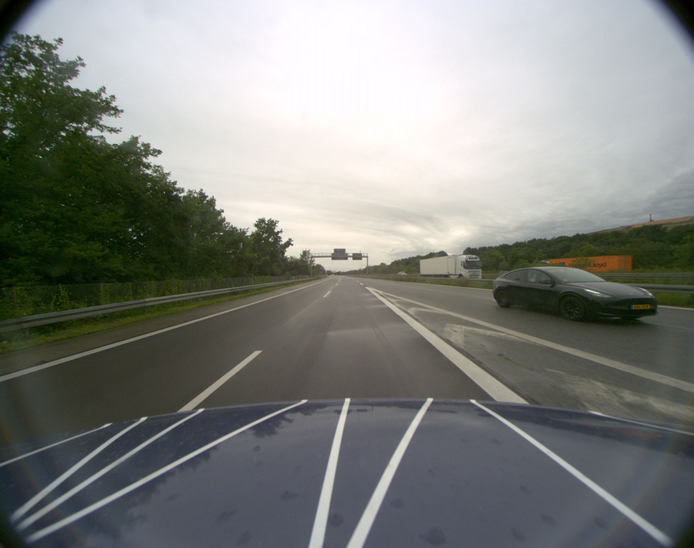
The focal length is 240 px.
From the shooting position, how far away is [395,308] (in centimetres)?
1072

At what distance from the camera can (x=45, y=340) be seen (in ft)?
23.6

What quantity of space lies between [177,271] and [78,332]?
11.1m

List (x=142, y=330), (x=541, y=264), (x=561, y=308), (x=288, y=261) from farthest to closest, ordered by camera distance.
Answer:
(x=288, y=261) → (x=541, y=264) → (x=561, y=308) → (x=142, y=330)

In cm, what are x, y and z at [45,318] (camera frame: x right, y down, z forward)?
(-909, 126, 731)

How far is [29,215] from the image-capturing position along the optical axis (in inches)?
340

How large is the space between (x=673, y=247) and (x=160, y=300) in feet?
362

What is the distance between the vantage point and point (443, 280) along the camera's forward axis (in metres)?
27.7

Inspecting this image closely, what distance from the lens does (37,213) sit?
8.98m

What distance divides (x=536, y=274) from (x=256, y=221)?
4121 cm

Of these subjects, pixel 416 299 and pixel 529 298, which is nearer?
pixel 529 298

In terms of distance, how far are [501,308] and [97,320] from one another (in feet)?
52.5

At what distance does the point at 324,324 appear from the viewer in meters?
8.33

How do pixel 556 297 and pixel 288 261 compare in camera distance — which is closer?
pixel 556 297

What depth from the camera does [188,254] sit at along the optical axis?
1847cm

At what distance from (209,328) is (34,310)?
5.86 metres

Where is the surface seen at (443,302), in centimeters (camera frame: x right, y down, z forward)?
(480, 129, 1231)

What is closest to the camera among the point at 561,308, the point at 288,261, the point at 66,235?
the point at 561,308

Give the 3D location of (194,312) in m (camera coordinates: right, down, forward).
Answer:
(-7.85, 1.82, 12.47)

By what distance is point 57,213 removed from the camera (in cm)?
976

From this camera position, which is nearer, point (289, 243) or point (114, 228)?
point (114, 228)

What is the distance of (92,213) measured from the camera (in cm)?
1167

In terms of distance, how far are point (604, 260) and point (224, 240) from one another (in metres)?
59.6
